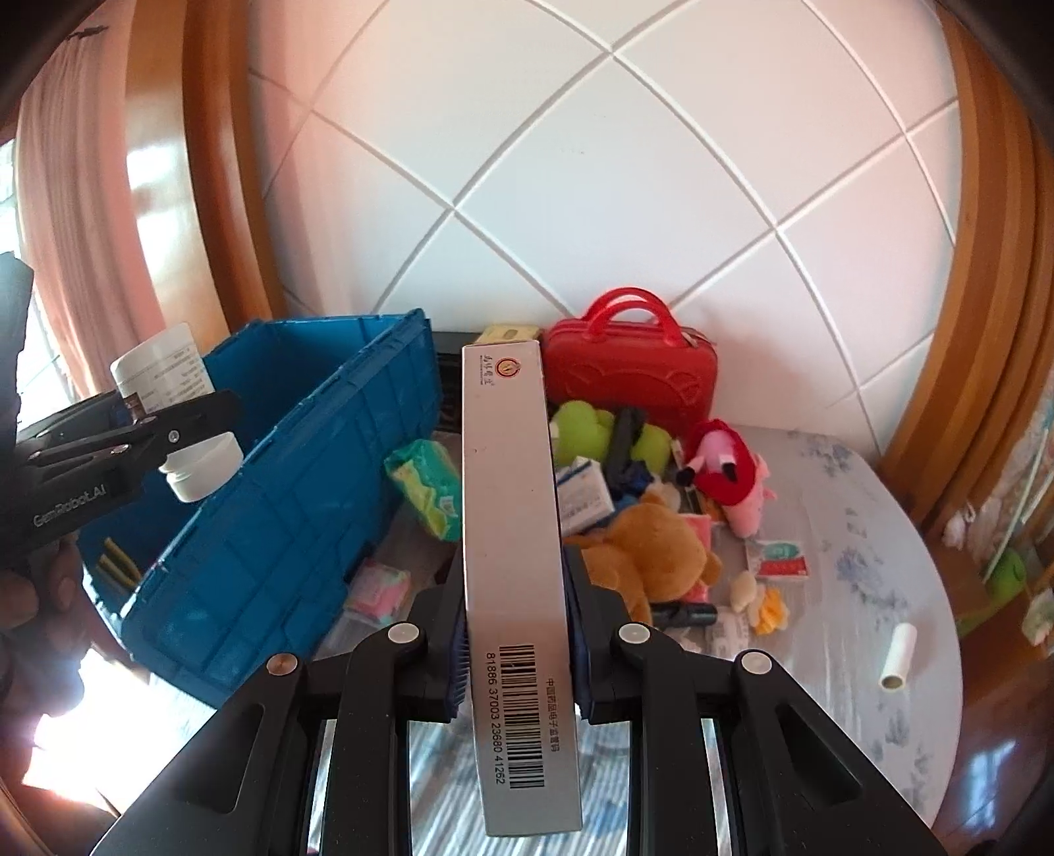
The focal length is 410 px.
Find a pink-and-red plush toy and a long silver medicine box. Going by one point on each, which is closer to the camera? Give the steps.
Pink-and-red plush toy: at (728, 471), depth ~ 48.3 cm
Long silver medicine box: at (511, 527), depth ~ 9.6 cm
Comparison: 9.6 < 48.3
Closer to the camera: long silver medicine box
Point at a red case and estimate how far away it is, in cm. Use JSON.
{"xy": [633, 376], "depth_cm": 60.9}
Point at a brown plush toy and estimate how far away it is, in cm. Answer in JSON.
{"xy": [649, 554], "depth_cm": 40.8}
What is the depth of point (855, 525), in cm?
55.5
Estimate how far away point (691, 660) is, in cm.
6.9
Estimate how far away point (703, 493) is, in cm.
57.2
